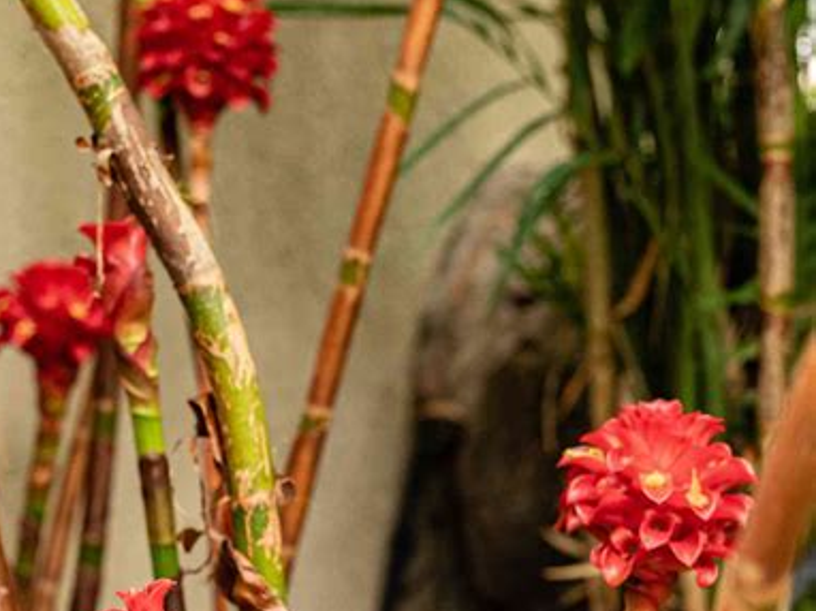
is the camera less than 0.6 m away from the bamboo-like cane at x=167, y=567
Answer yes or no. No.
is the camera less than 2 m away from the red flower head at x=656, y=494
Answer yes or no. Yes.
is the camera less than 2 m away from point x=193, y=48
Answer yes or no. Yes.
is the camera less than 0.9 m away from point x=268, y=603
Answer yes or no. No.
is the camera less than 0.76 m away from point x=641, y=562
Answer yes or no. No.
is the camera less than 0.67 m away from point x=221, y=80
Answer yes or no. No.
